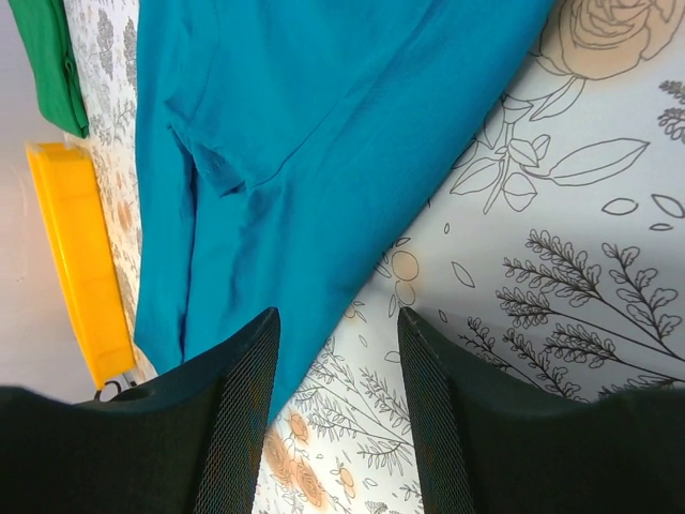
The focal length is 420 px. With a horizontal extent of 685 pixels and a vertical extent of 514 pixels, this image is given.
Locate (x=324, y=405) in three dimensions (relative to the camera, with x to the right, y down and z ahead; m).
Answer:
(-0.009, 0.074, 0.215)

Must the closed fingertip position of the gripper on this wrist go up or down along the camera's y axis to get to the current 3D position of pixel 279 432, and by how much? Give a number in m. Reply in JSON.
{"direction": "down", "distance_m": 0.091}

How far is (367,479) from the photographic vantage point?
19.9 cm

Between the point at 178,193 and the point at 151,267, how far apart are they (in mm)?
169

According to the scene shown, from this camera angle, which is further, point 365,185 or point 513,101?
point 365,185

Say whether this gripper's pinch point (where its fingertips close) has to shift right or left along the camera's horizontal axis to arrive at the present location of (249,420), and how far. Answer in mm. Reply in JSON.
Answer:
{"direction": "left", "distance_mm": 21}

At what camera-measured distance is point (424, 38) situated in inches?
4.41

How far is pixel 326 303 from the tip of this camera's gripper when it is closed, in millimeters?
31

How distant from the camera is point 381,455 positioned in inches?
7.31

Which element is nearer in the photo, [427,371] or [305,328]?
[427,371]

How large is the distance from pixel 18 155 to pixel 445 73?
902 millimetres

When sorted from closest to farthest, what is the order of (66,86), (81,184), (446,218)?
(446,218)
(66,86)
(81,184)

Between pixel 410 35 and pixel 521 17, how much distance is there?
33 mm

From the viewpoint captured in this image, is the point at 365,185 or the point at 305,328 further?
the point at 305,328

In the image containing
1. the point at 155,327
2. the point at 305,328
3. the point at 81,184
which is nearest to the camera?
the point at 305,328

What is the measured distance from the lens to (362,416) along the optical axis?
0.190m

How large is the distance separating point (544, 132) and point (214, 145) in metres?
0.161

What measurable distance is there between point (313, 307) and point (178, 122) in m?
0.121

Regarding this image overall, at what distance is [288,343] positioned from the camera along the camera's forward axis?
8.41 inches

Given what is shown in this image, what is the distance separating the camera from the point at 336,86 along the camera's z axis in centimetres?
14.2

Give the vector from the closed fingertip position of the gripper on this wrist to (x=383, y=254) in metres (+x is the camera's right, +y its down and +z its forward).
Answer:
(0.016, -0.022, 0.005)

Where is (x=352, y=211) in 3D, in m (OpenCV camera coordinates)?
(0.004, -0.018, 0.152)

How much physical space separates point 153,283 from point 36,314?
0.578 metres

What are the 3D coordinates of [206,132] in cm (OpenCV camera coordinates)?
(-6.9, -6.5, 21.2)

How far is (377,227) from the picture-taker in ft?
0.474

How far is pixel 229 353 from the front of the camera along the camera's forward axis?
0.098 meters

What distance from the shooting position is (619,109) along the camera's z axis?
8.7cm
